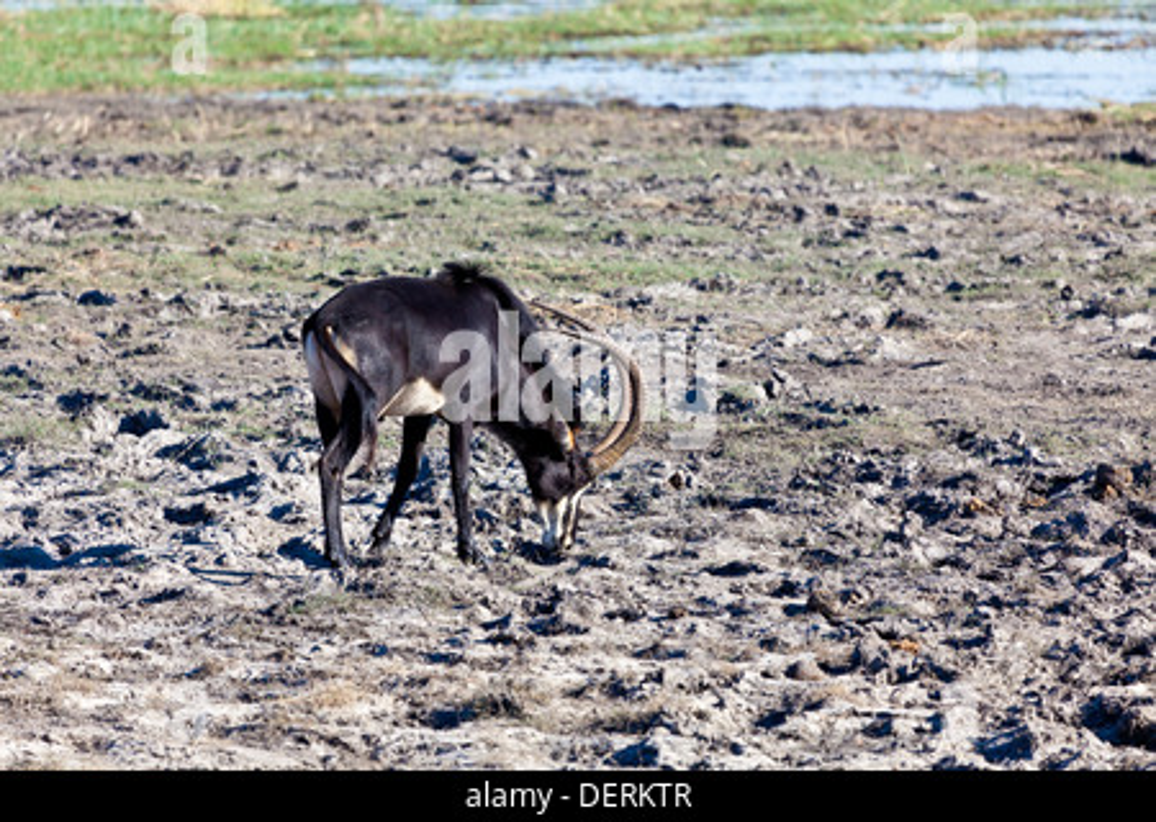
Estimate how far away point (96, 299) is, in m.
24.891
